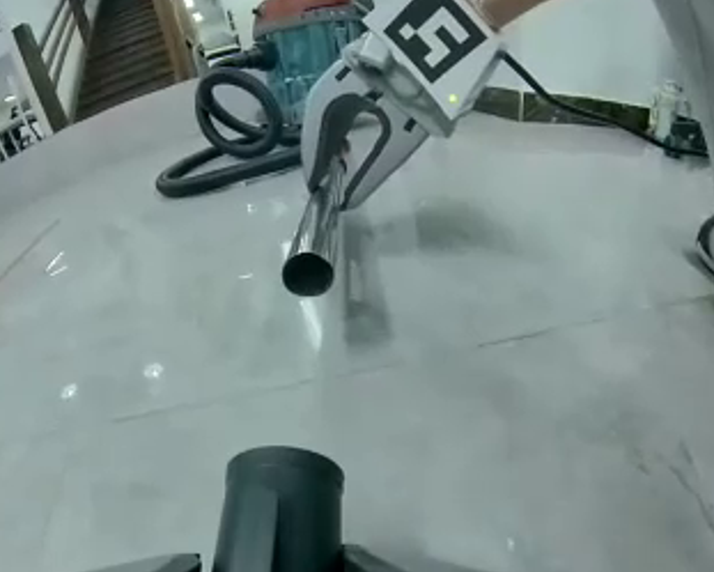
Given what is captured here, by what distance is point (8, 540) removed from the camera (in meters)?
0.110

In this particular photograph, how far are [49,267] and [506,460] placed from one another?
2.441 feet

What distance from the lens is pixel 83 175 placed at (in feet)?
5.285

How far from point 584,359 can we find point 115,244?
0.654 meters

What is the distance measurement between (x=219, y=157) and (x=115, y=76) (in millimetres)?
3672

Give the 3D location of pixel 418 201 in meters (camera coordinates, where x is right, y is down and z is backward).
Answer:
(0.087, -0.118, -0.507)

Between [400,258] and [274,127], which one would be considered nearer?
[400,258]

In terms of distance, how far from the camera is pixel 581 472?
0.556 ft

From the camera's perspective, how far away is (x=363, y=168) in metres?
0.323

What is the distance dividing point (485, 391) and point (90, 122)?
7.131 feet

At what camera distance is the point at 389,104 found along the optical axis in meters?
0.293

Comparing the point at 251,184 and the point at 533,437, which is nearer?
the point at 533,437

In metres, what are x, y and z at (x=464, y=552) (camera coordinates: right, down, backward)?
(0.059, 0.121, -0.135)

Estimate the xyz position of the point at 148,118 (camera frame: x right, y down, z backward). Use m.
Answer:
(-1.024, -0.951, -1.613)

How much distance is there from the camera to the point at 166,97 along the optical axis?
1.599 meters

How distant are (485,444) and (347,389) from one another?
93 millimetres

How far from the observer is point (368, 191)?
32.9 cm

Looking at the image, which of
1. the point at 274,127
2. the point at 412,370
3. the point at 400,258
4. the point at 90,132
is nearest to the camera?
the point at 412,370

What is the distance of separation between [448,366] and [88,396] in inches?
11.46

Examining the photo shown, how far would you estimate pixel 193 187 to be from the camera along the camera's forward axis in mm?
693

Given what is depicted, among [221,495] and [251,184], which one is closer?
[221,495]

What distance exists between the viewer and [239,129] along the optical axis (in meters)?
0.963

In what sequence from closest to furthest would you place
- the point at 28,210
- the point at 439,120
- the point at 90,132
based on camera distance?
the point at 439,120
the point at 28,210
the point at 90,132
